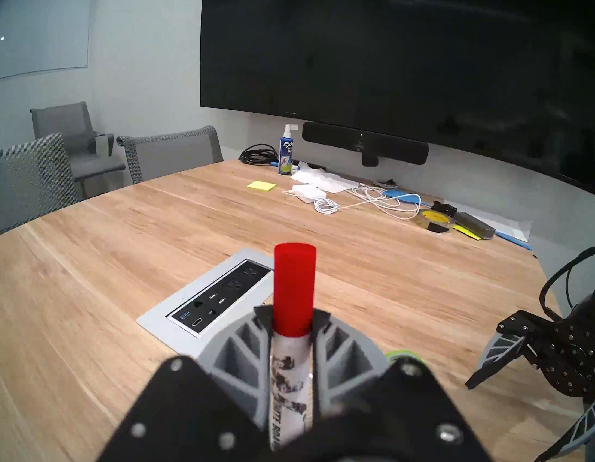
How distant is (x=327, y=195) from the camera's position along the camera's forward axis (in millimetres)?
884

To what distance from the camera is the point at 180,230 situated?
56.3 cm

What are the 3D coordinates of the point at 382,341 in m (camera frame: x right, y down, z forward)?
(0.119, 0.151, 0.354)

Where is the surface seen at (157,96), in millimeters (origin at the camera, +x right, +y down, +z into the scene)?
(-828, -807, 1478)

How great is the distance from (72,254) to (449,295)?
2.321 feet

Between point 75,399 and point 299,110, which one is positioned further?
point 299,110

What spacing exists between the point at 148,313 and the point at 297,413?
315 mm

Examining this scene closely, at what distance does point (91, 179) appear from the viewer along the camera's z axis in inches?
68.87

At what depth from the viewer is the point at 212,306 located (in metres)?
0.376

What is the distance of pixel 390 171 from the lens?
106.8 centimetres

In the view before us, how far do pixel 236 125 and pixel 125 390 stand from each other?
50.62 inches

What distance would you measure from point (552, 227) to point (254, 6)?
1.409 metres

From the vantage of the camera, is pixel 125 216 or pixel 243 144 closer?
pixel 125 216

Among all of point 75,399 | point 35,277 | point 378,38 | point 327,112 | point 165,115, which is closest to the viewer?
point 75,399

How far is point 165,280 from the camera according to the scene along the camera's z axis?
414mm

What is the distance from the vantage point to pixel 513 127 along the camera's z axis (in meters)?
0.714

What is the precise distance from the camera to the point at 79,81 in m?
1.708

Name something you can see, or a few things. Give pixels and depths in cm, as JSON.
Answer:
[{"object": "red cap", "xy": [294, 287], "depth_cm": 9.9}]
